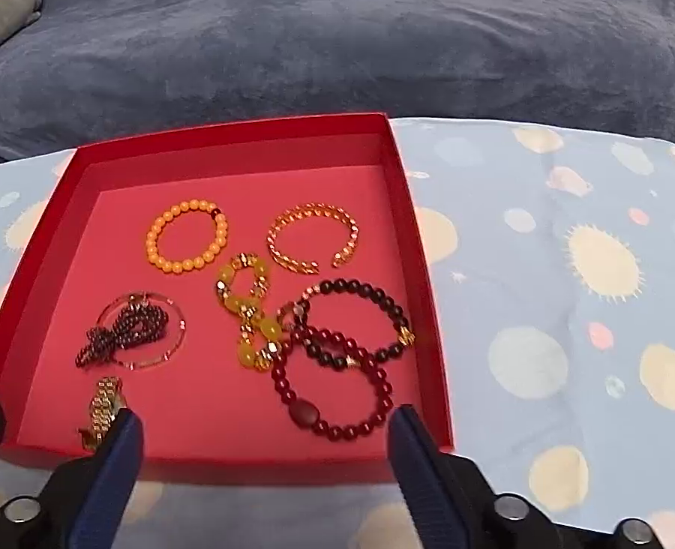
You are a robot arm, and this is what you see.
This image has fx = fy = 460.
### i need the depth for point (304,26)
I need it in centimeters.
71.2 centimeters or so.

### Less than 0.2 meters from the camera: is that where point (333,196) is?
no

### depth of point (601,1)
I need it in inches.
Its depth is about 29.9 inches.

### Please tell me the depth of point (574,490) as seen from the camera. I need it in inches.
It's 7.8 inches away.

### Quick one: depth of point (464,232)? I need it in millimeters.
I'd estimate 311 millimeters.

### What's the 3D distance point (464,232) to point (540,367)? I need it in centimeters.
My estimate is 10.8 centimeters.

